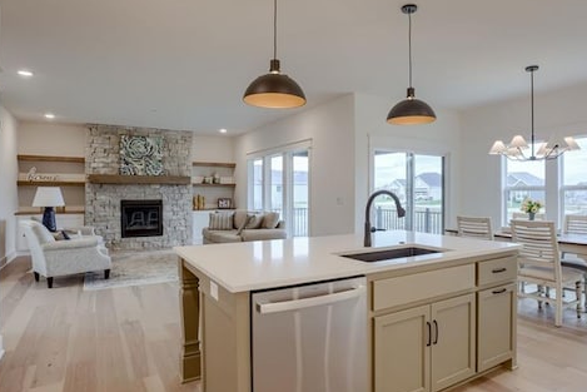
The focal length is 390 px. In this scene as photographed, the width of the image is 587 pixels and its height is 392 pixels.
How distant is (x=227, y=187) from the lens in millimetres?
10149

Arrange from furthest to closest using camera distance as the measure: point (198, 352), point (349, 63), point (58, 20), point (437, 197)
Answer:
point (437, 197) > point (349, 63) > point (58, 20) > point (198, 352)

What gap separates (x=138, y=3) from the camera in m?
2.98

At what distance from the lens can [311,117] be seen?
644cm

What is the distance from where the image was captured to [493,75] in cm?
447

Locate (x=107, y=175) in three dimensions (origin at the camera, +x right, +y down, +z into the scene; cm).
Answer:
(-379, -42, 829)

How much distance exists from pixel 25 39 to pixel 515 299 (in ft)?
15.3

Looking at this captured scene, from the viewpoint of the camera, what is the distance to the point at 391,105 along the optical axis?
5.68 m

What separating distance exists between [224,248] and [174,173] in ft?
23.0

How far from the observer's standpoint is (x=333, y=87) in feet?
16.8

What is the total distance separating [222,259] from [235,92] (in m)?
3.86

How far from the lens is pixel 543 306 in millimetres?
3968

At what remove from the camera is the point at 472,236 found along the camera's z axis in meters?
4.22

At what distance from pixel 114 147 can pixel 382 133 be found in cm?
589

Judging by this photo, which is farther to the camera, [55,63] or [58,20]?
[55,63]

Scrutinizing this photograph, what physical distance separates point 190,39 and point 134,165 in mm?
5672

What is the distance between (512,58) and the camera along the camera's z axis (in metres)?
3.86

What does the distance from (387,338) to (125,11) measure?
10.0 ft

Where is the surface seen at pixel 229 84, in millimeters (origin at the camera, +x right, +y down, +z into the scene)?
(-812, -1456, 5110)

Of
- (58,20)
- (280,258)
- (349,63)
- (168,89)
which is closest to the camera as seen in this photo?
(280,258)

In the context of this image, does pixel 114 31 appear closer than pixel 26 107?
Yes

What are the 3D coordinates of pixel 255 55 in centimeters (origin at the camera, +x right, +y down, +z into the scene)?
(-37, -144, 399)

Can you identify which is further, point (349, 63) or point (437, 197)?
point (437, 197)
